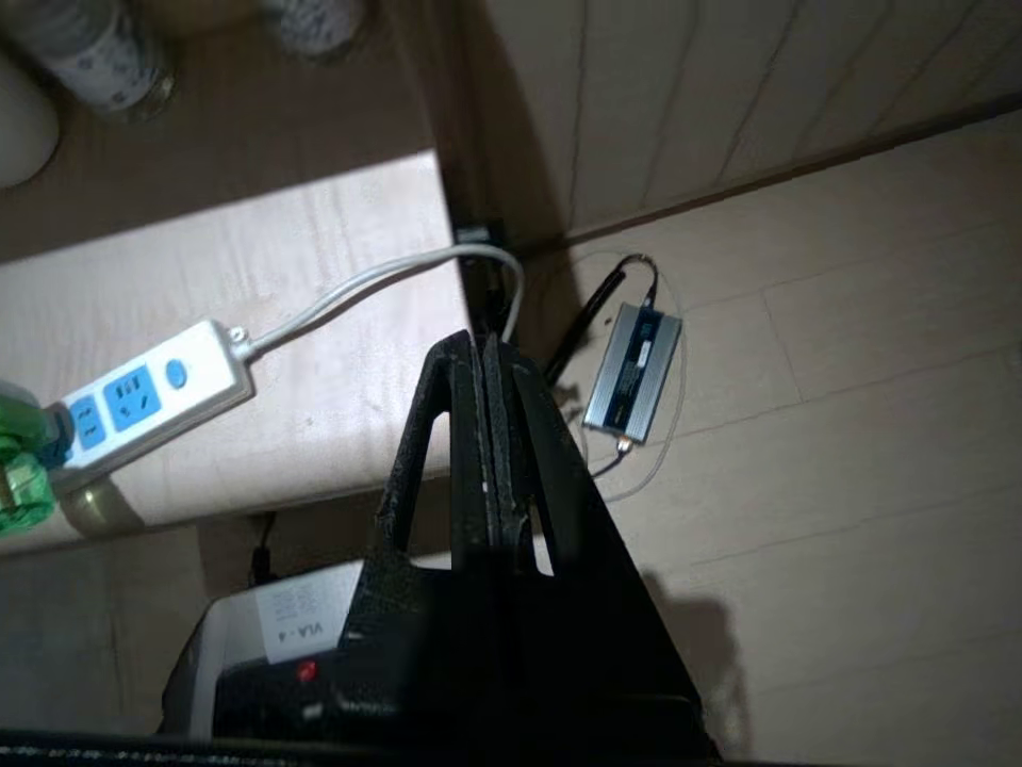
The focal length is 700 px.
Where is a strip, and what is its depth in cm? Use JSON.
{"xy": [157, 397], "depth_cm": 45.1}
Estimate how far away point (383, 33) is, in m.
0.521
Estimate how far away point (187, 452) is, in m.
0.464
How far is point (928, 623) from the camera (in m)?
0.988
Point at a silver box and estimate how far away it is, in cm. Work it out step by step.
Position in the image: (635, 371)
Edge pixels: (613, 433), (654, 310)
Size in pixels = sqrt((654 - 613)^2 + (433 - 310)^2) = 130 px
Actual size: about 21.8 cm
Depth = focal length * actual size / size in pixels = 700 * 21.8 / 130 = 117.4 cm
